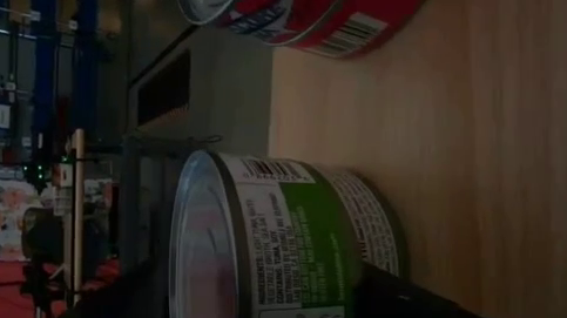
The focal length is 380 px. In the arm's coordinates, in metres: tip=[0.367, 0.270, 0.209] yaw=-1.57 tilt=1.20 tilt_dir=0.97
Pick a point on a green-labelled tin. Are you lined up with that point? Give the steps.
Green-labelled tin: at (278, 288)
Where the gripper would land if lowered vertically: (263, 276)
Gap right in the picture ≈ 0.018 m
Gap up in the picture ≈ -0.004 m
Picture right, in the arm's axes = (cos(yaw), sin(yaw)) = (cos(-1.57), sin(-1.57)) = (0.001, -1.000)
Picture up, in the arm's axes = (-sin(yaw), cos(yaw)) = (1.000, 0.001)
Move = gap right × picture right + gap up × picture up = 0.018 × (0.001, -1.000) + (-0.004) × (1.000, 0.001) = (-0.004, -0.018) m
Target = tip + move = (0.367, 0.270) + (-0.004, -0.018) = (0.363, 0.252) m
Distance to move = √((-0.004)² + (-0.018)²) = 0.018 m
Lined up (within 0.02 m)? 0.018 < 0.02, so yes
